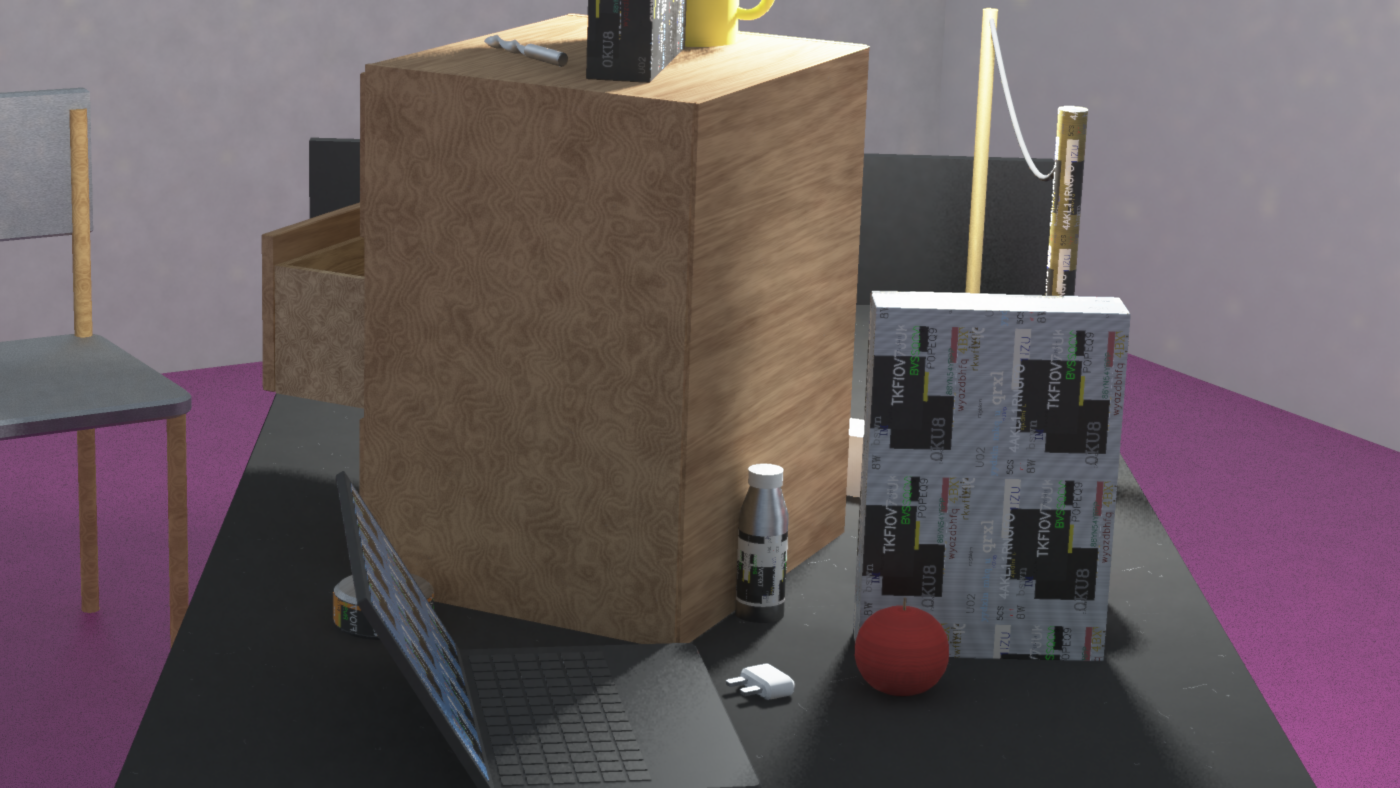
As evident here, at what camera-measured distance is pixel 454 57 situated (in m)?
2.45

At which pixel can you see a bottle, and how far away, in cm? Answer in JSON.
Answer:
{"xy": [762, 547], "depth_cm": 245.2}

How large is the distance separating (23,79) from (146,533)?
1.16 metres

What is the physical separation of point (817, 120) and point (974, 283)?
735mm

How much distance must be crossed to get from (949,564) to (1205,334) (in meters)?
3.89

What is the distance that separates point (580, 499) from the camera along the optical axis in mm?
2405

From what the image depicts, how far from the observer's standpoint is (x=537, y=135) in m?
2.34

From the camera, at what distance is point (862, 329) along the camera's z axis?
3.47 m

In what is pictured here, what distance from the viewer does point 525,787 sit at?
82.17 inches

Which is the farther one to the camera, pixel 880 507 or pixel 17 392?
pixel 17 392

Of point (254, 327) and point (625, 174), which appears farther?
point (254, 327)

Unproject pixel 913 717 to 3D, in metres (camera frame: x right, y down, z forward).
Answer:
(0.171, 0.260, 2.275)

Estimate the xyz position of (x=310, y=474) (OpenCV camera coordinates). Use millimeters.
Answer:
(-389, 80, 2833)

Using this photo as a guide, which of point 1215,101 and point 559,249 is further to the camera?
point 1215,101

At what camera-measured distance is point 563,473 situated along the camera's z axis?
94.72 inches

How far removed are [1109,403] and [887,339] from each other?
0.19 m

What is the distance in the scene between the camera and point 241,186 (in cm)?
593.9

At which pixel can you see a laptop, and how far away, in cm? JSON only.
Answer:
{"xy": [547, 693], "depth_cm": 226.5}

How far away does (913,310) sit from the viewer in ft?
7.61
